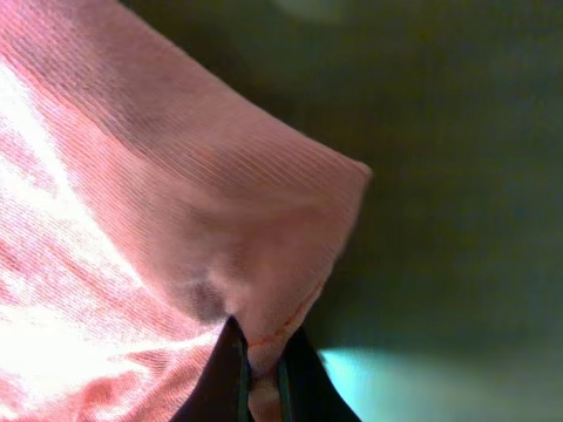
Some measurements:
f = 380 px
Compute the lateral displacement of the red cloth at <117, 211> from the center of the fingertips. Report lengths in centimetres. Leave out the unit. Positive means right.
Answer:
-3.4
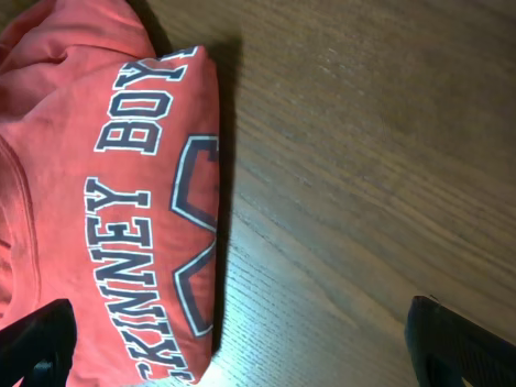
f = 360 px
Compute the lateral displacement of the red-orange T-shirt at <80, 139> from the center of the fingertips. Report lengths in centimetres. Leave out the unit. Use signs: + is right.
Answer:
-10.4
